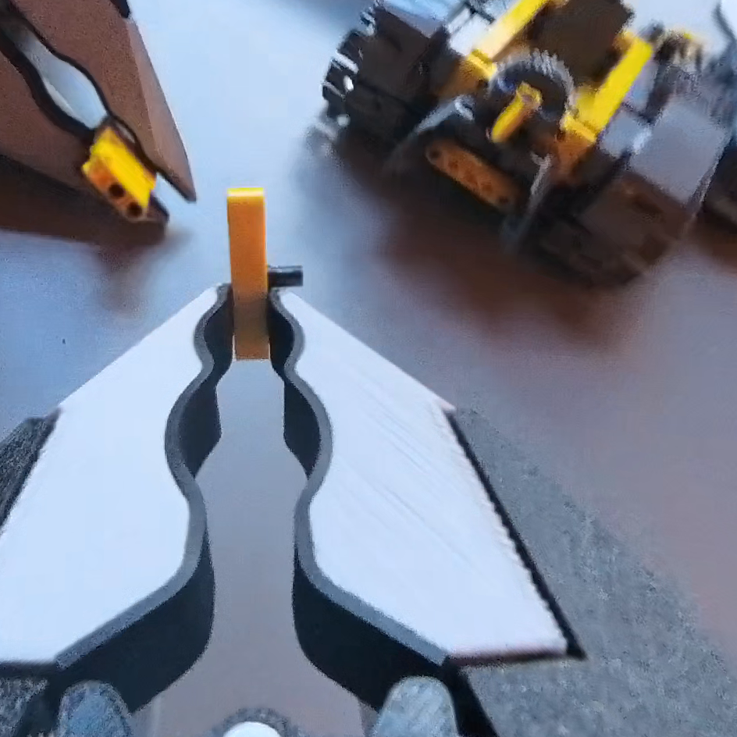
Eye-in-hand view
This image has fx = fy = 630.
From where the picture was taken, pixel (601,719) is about 2.5 inches away.
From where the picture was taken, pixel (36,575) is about 2.6 inches away.
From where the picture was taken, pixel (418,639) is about 2.7 inches away.
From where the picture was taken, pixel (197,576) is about 2.7 inches away.
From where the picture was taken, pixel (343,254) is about 10.2 inches away.
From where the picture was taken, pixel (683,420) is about 11.1 inches away.
